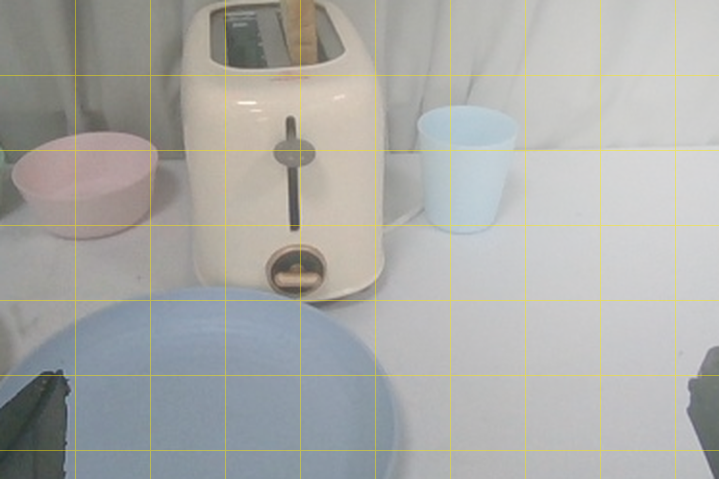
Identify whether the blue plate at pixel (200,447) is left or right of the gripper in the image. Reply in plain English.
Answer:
Looks like left.
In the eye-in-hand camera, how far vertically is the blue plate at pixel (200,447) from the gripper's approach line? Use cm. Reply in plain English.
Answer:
Approximately 26.0 cm down.
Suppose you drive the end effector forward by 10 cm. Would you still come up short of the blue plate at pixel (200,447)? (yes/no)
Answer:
yes
